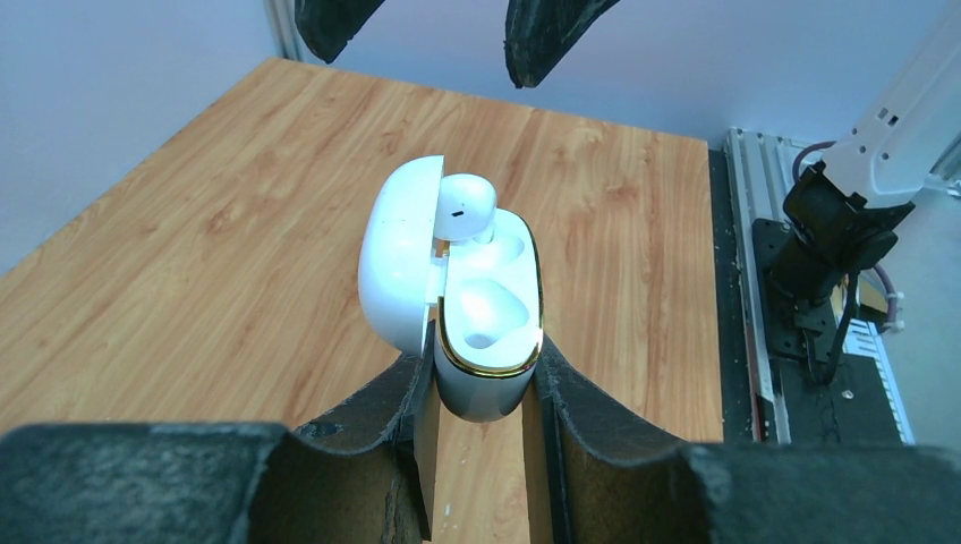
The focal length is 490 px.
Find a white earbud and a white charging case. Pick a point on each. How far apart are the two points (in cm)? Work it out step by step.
White earbud: at (468, 195), depth ≈ 10.9 cm
White charging case: at (472, 278), depth ≈ 10.8 cm
Difference in the image plane ≈ 1.8 cm
Depth difference = 10.9 - 10.8 = 0.1 cm
Straight-line distance = √(difference in the image plane² + depth difference²) = √(1.8² + 0.1²) = 1.8 cm
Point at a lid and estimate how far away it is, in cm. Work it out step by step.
Position in the image: (394, 266)
Edge pixels: (360, 251), (431, 255)
Span in the image = √((431 - 360)² + (255 - 251)²) = 71 px
Actual span ≈ 1.4 cm
Depth = focal length × actual span / span in the image = 490 × 1.4 / 71 = 9.7 cm
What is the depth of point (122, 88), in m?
0.562
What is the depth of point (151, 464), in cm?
3.2
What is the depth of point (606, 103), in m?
0.758
